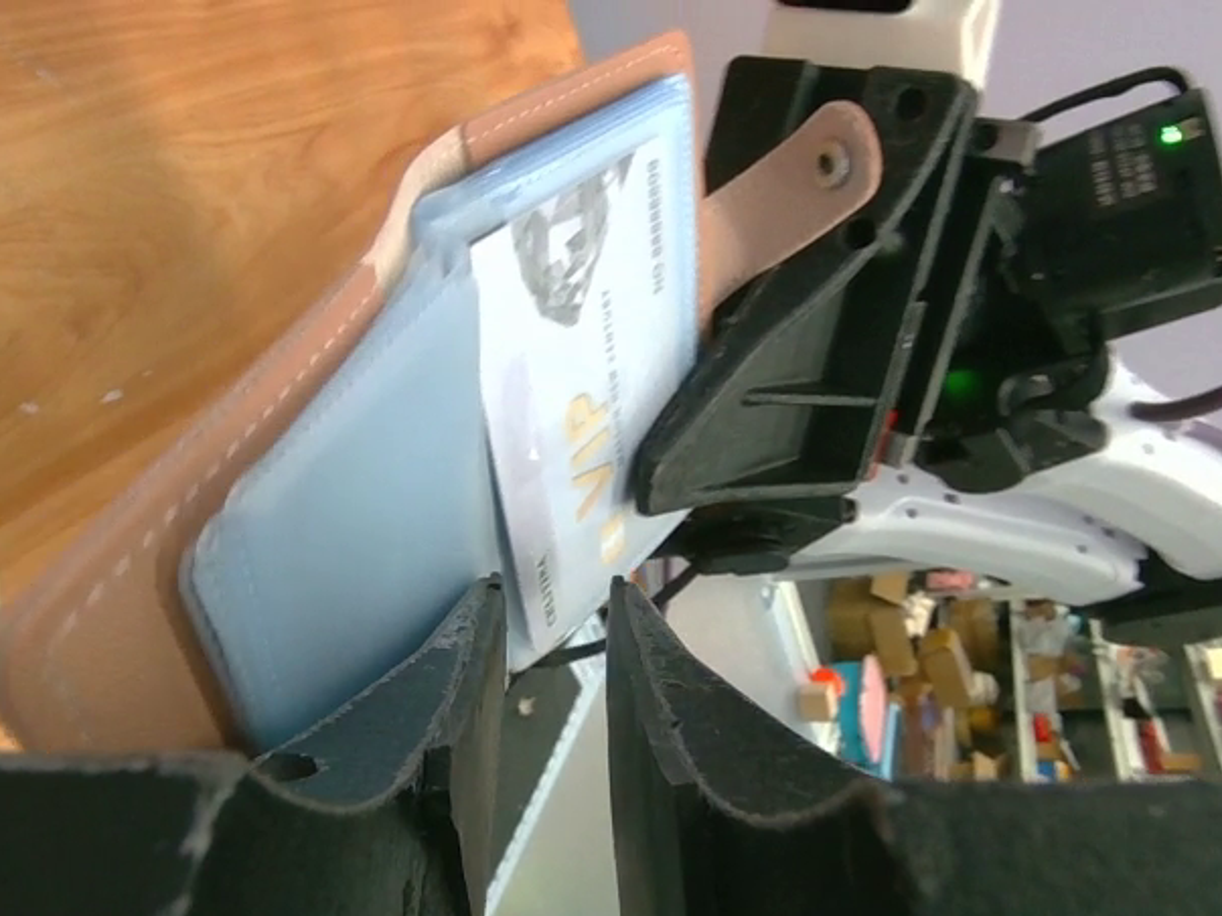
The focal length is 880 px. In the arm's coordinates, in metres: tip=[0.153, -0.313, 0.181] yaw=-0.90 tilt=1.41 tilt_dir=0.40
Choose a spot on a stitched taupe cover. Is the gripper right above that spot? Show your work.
Stitched taupe cover: at (92, 669)
Going straight down, the gripper lands at: (12, 675)
Offset right in the picture ≈ -0.069 m, ignoring height (the point only appears right of the landing spot because of the viewpoint)
Offset up in the picture ≈ -0.022 m
Picture right, in the arm's axes = (cos(yaw), sin(yaw)) = (cos(-0.90), sin(-0.90)) = (0.622, -0.783)
Picture up, in the arm's axes = (-sin(yaw), cos(yaw)) = (0.783, 0.622)
Move = offset right × picture right + offset up × picture up = -0.069 × (0.622, -0.783) + (-0.022) × (0.783, 0.622) = (-0.060, 0.040) m
New position = tip + move = (0.153, -0.313) + (-0.060, 0.040) = (0.093, -0.273) m
Distance to move = √((-0.060)² + 0.040²) = 0.072 m
Lined up (within 0.02 m)? 0.072 ≥ 0.02, so no
